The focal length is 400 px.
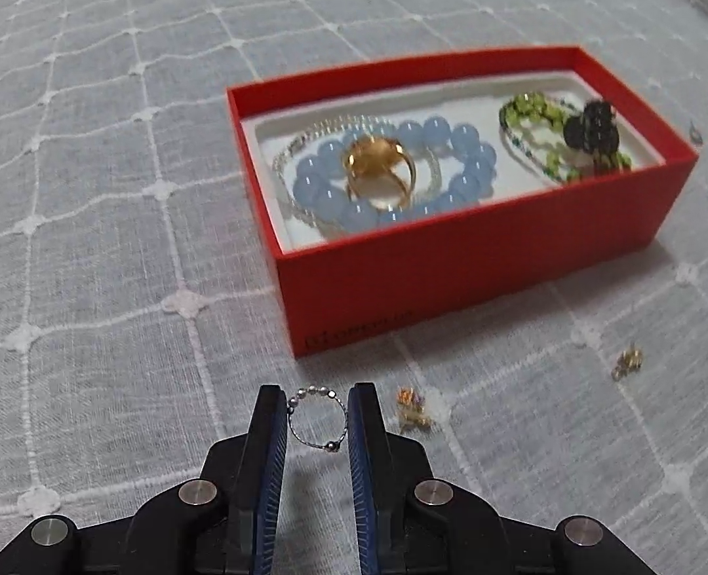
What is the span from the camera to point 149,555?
0.201ft

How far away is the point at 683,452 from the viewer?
0.468ft

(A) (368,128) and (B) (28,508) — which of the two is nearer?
(B) (28,508)

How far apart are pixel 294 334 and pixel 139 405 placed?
0.203 ft

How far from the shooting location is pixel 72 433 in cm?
14.1

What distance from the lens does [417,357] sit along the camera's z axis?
168 millimetres

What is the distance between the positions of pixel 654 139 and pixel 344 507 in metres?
0.198

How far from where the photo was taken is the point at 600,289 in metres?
0.186

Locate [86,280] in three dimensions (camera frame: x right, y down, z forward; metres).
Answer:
(-0.114, -0.002, 0.178)

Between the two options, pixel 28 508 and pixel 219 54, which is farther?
pixel 219 54

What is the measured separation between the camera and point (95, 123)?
0.239 meters

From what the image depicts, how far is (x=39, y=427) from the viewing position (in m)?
0.140

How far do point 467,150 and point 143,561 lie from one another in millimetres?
170

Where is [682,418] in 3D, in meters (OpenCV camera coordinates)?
(0.133, 0.054, 0.151)

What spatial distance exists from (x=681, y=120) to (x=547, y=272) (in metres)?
0.211

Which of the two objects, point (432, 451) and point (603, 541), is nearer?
point (603, 541)

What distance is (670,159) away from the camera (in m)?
0.170

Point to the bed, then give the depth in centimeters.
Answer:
(59, 153), 22.2 centimeters
